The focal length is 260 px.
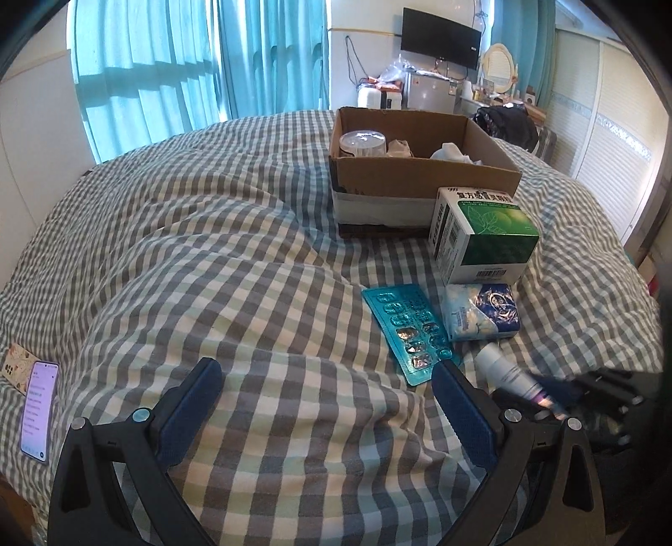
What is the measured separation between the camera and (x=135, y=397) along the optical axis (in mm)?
91

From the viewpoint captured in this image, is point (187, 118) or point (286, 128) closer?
point (286, 128)

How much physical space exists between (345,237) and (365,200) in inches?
2.41

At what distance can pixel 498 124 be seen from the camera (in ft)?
2.974

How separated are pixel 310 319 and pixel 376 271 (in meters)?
0.117

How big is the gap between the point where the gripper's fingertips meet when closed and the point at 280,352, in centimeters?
3.1

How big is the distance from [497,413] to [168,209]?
34.3 centimetres

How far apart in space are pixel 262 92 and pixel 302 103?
0.366 meters

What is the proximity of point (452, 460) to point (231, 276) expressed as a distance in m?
0.189

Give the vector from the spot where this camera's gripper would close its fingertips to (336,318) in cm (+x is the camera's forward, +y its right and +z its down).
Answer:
(6.1, 0.8, -1.2)

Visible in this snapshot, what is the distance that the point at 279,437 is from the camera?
97 millimetres

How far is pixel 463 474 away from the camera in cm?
10.7

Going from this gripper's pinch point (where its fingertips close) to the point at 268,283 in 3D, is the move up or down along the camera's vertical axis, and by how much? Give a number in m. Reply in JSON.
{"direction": "up", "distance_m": 0.038}

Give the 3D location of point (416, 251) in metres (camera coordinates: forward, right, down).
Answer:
(0.278, 0.103, -0.041)

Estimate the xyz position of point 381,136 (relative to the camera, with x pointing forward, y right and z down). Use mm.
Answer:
(289, 73, -196)

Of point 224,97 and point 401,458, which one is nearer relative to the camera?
point 401,458

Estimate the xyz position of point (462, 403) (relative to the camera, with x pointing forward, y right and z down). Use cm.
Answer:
(7.8, 5.0, 4.2)

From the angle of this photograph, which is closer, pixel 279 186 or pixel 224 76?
pixel 279 186

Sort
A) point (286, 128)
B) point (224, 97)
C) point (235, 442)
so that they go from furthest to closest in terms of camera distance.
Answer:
point (224, 97)
point (286, 128)
point (235, 442)

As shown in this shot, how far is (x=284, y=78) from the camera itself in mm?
1649

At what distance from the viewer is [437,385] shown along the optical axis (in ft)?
0.333

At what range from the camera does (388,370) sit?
18.3 centimetres

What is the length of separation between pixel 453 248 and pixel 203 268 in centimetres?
20.9

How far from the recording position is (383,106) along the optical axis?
4.739 feet

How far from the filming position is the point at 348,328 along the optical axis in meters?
0.190

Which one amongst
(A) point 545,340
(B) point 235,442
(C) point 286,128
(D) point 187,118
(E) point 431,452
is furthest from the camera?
(D) point 187,118

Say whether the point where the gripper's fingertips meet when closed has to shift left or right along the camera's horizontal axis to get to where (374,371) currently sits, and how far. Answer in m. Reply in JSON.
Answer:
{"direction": "right", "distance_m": 0.035}
